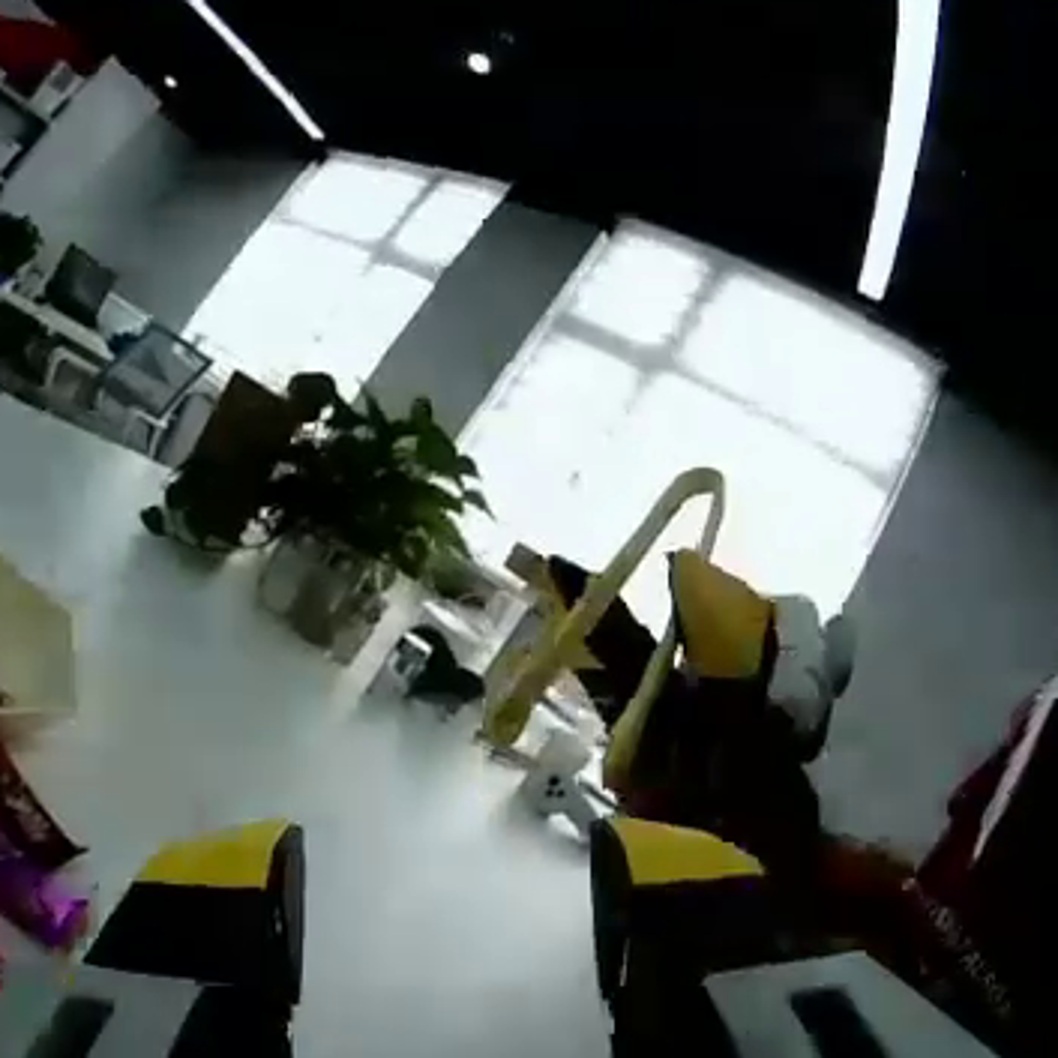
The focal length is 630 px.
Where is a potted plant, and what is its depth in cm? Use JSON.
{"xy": [370, 487], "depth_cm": 90.0}
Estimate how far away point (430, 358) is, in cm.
286.0
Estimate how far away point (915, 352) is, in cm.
204.3
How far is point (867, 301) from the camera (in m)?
2.123
